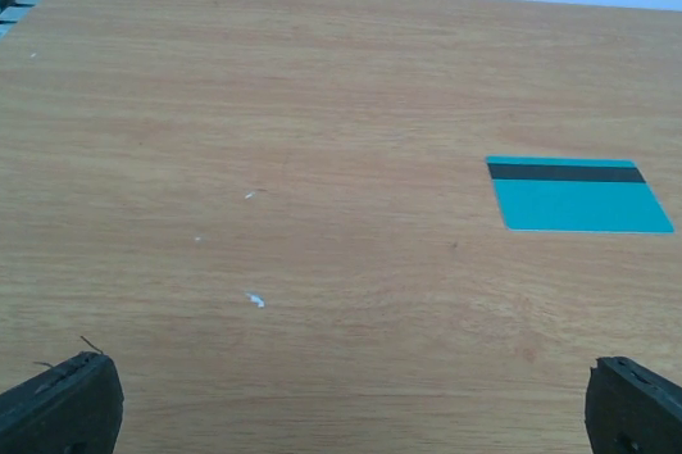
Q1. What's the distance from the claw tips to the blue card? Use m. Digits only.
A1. 0.204

